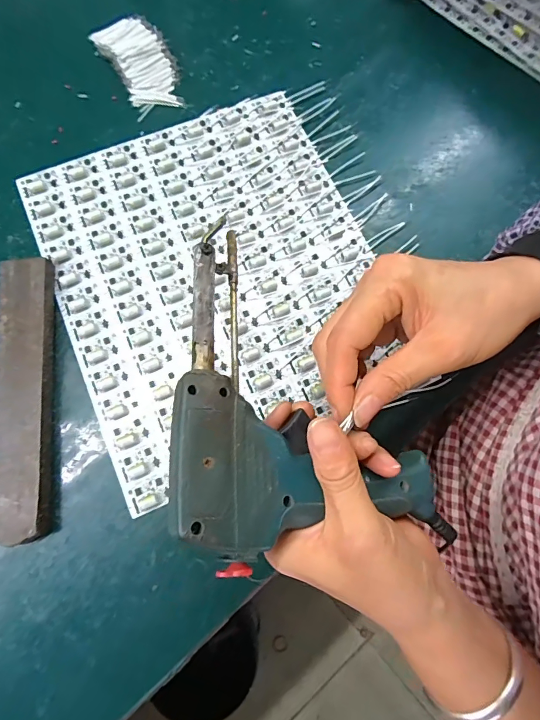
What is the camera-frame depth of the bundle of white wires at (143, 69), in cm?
37.2
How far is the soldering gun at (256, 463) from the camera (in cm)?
22.5
